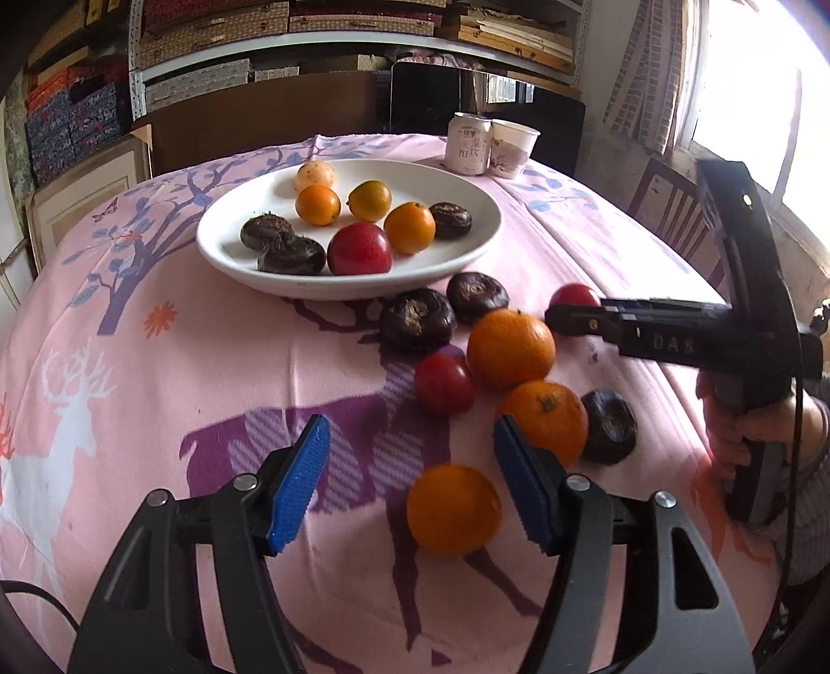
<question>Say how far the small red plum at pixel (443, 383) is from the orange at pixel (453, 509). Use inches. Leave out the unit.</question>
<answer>2.4</answer>
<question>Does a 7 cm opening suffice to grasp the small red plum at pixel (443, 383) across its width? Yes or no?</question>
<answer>Yes.</answer>
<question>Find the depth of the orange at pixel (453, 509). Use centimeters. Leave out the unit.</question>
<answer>9.7</answer>
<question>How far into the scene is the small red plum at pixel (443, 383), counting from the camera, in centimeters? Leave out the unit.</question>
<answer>14.5</answer>
